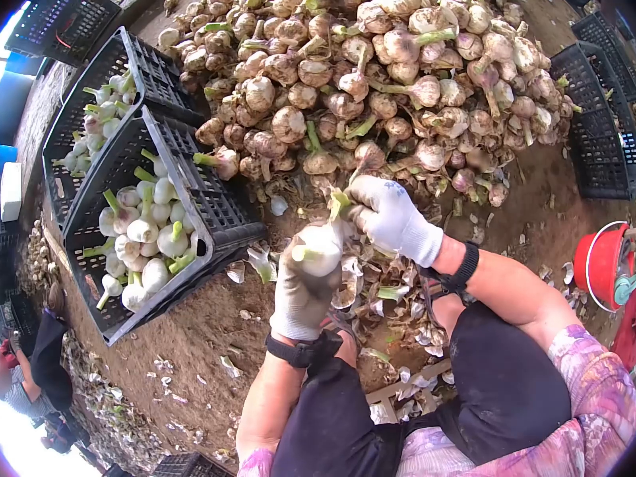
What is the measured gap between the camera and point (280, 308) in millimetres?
286

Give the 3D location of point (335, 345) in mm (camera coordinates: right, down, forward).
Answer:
(24, 152, 322)

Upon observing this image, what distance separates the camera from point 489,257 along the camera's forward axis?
0.236 meters

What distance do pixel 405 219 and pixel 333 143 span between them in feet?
0.721

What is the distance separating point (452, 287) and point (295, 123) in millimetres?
327

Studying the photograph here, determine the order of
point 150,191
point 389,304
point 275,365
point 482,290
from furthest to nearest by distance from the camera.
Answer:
point 389,304 > point 150,191 > point 275,365 > point 482,290

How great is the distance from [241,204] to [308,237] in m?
0.257

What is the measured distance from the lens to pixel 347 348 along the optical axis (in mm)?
422

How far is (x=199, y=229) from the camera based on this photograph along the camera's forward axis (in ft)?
0.934

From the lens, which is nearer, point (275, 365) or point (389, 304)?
point (275, 365)

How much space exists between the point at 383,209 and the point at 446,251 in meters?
0.087

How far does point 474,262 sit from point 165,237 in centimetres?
48.9

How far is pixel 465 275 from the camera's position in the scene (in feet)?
0.803

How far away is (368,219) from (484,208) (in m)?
0.375

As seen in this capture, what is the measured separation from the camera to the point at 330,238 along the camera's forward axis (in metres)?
0.279

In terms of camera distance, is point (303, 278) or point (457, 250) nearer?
point (457, 250)

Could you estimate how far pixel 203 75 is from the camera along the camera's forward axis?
426 millimetres

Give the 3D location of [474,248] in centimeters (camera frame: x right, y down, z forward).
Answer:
(18.5, 1.3, 24.7)

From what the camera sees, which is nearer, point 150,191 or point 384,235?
point 384,235

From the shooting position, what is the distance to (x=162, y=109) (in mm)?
328

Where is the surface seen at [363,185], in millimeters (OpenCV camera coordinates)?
(52, -61, 274)

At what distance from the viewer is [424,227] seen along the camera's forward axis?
0.842ft

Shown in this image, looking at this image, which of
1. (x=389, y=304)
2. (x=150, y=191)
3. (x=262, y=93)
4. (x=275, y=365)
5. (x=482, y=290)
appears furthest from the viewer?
(x=389, y=304)
